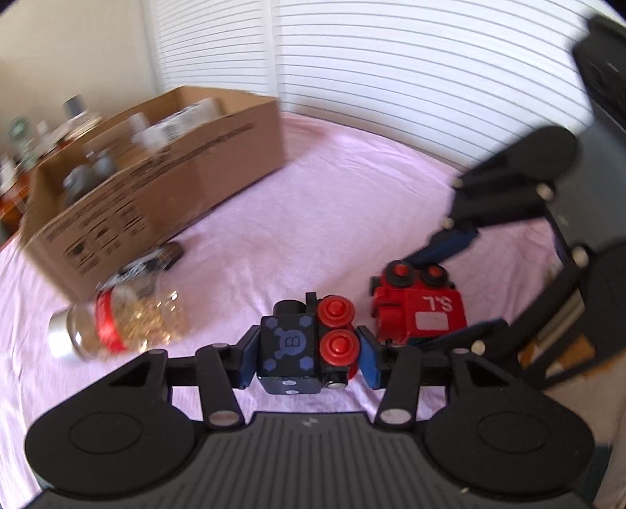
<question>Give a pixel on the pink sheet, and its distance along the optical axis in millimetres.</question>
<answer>(333, 204), 249 millimeters</answer>
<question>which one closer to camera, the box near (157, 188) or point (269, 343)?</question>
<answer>point (269, 343)</answer>
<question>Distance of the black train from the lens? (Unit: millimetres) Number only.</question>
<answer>133</answer>
